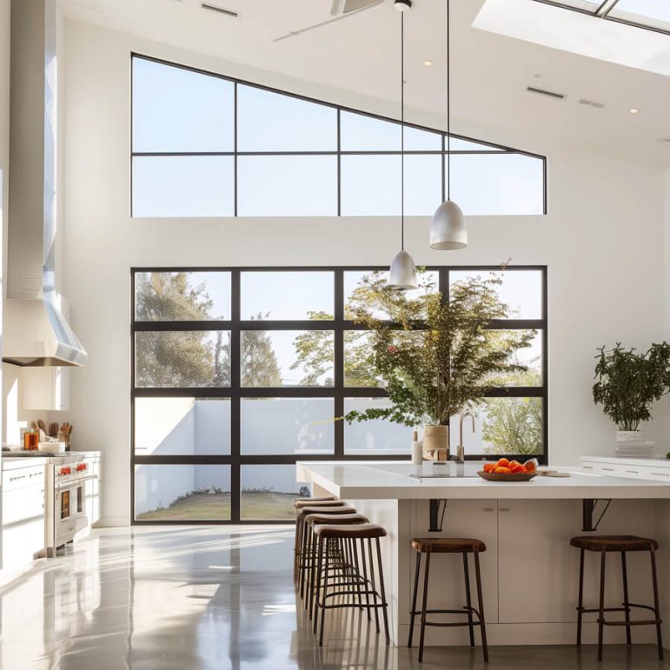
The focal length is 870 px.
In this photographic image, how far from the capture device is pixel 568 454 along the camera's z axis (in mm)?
9819

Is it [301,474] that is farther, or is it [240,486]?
[240,486]

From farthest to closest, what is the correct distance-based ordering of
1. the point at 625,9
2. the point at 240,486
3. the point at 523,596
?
the point at 240,486 > the point at 625,9 > the point at 523,596

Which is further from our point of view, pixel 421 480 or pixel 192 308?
pixel 192 308

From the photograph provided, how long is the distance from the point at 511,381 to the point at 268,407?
2749 millimetres

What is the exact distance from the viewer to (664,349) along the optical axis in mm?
9173

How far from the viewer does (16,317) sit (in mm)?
7897

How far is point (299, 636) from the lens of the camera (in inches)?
181

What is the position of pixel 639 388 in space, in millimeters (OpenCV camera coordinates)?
(3147, 554, 9154)

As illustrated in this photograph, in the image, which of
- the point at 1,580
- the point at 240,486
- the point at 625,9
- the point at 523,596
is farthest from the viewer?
the point at 240,486

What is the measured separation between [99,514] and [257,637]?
5301mm

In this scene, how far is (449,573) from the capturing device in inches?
176

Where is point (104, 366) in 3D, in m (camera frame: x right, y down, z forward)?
(-2.58, 0.35, 9.61)

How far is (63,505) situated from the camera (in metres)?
7.59

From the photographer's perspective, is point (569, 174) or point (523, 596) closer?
point (523, 596)

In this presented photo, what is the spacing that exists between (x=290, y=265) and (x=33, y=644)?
19.9 ft

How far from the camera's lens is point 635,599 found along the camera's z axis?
4569mm

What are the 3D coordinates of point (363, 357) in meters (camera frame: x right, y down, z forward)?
(0.32, 0.26, 9.81)

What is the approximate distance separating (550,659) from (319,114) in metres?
7.33

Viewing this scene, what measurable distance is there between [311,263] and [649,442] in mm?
4094

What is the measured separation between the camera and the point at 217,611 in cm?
523

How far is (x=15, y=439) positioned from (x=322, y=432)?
11.0 ft

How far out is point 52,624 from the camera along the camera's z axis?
4884 mm
